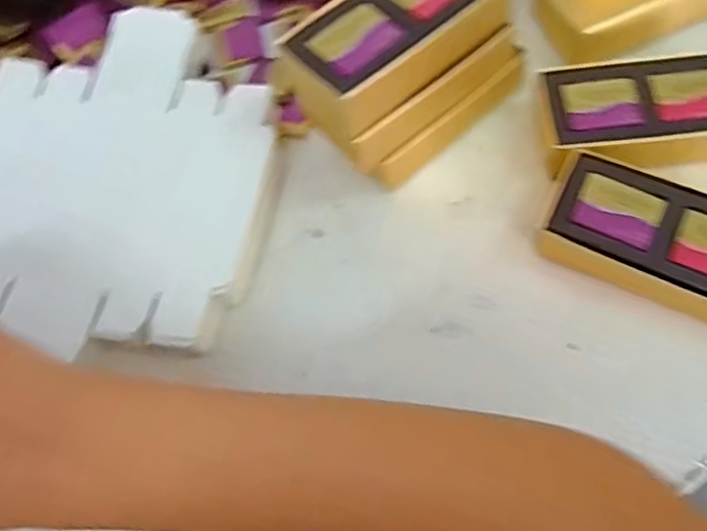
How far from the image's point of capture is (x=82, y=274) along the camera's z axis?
364 mm

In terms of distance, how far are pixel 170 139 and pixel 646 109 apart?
27.4 cm

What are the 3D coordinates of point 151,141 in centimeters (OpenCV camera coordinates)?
(-11.7, -7.4, 38.3)

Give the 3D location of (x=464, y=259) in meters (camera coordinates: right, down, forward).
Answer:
(0.063, -0.004, 0.351)

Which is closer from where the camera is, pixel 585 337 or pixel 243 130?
pixel 585 337

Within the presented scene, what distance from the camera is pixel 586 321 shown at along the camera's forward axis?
325mm

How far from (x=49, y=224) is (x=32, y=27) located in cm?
15.9

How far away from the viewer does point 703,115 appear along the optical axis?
1.068 feet

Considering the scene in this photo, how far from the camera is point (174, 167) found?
0.37 meters

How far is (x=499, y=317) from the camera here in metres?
0.34

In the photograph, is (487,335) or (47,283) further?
(47,283)

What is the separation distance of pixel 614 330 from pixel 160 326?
233 millimetres

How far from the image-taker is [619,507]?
212 mm

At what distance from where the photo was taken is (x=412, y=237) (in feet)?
1.19

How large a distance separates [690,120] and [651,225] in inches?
2.82

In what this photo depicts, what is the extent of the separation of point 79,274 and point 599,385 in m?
0.28

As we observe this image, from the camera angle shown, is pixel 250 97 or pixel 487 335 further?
pixel 250 97

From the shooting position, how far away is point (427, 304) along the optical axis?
346 mm

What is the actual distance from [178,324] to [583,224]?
0.699 ft

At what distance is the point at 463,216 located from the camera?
361 millimetres

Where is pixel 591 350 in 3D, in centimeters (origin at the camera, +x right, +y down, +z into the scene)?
(12.2, 4.2, 32.0)
